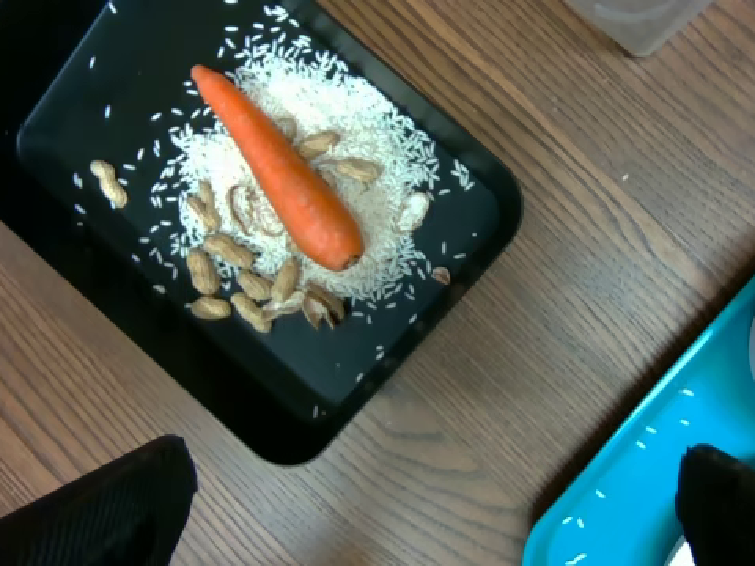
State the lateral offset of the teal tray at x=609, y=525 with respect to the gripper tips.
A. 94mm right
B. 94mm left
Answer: A. 94mm right
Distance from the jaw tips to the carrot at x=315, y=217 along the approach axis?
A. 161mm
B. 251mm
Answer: A. 161mm
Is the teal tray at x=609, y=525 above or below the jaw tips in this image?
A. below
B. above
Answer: A. below
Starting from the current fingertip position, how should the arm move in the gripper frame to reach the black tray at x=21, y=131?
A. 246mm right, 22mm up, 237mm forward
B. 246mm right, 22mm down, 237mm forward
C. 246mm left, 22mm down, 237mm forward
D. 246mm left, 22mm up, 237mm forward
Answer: D. 246mm left, 22mm up, 237mm forward
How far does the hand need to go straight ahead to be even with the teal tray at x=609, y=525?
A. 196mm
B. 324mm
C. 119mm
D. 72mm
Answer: C. 119mm
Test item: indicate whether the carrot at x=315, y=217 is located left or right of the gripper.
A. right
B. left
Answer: B. left
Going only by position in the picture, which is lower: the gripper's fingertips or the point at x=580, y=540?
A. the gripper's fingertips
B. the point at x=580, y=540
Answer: B. the point at x=580, y=540
